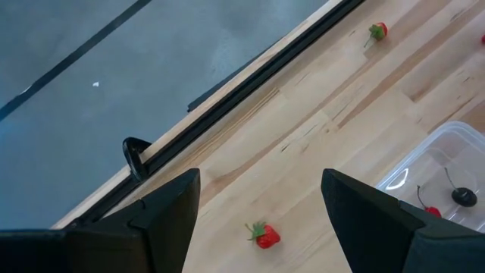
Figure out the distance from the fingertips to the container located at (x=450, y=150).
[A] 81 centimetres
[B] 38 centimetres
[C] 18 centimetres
B
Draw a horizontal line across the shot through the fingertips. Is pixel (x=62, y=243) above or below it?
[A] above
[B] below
B
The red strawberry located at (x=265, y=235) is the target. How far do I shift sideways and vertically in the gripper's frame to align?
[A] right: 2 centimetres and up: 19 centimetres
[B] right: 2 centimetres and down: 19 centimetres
B
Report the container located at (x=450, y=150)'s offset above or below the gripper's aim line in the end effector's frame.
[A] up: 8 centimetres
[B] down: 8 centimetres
B
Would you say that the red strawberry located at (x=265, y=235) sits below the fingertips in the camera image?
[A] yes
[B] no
A
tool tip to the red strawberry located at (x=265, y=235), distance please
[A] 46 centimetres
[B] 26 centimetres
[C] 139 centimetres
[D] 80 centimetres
B
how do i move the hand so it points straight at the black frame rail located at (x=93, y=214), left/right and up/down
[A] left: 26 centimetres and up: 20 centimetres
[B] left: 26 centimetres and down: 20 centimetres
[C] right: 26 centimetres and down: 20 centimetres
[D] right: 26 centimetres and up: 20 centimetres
B
